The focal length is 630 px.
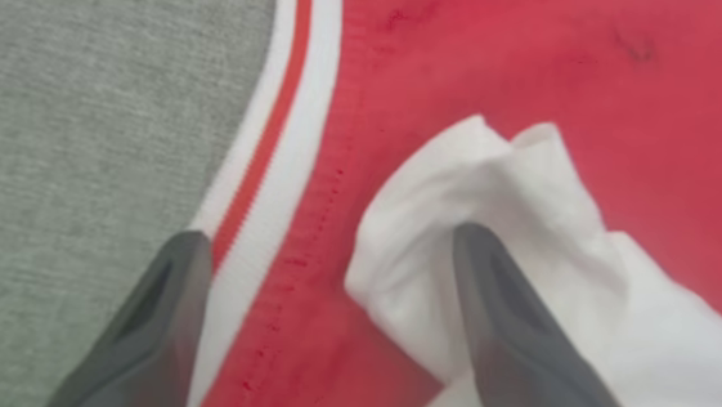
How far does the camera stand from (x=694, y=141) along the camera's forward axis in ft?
0.582

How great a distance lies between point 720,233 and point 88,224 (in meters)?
0.153

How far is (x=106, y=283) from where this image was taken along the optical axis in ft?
0.354

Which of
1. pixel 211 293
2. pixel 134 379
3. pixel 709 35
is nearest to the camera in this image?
pixel 134 379

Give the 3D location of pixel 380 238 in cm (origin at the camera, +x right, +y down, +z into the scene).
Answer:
(0.3, 0.6, 11.4)

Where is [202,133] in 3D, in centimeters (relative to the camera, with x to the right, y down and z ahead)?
(-3.2, -1.4, 12.8)

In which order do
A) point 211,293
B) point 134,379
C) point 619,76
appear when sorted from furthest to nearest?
1. point 619,76
2. point 211,293
3. point 134,379

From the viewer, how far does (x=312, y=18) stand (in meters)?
0.146

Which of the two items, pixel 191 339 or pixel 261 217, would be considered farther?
pixel 261 217

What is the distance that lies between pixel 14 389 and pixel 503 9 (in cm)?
14.4

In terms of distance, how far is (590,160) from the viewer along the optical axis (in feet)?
0.520

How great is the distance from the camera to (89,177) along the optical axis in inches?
4.54

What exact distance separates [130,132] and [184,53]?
2.3 centimetres

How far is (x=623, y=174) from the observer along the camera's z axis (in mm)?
162

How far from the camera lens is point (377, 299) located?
0.116 meters

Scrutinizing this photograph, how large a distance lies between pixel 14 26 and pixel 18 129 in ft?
0.079

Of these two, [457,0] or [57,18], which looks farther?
[457,0]

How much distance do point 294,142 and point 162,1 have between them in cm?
4.5

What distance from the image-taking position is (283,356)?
0.367 ft

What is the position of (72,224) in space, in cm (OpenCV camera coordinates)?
(-5.0, 0.4, 11.0)

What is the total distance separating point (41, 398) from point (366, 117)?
81 millimetres

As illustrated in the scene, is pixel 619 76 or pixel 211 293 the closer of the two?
pixel 211 293

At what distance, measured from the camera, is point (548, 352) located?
79 mm
